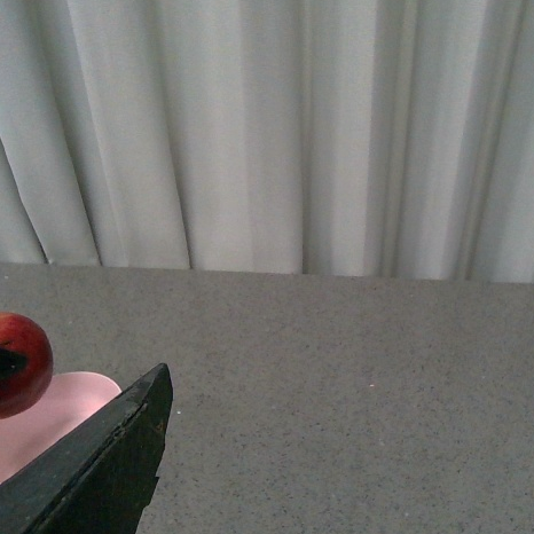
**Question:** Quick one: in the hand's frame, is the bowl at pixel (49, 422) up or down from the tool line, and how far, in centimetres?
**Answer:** down 26.7 cm

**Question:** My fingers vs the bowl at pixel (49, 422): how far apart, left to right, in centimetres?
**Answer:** left 25.7 cm

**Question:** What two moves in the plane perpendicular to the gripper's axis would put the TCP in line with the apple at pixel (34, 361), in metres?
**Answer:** left 0.194 m / down 0.133 m

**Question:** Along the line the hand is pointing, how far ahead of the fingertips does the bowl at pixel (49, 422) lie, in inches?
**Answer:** 8.8 in

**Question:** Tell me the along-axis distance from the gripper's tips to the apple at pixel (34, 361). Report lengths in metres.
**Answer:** 0.156 m

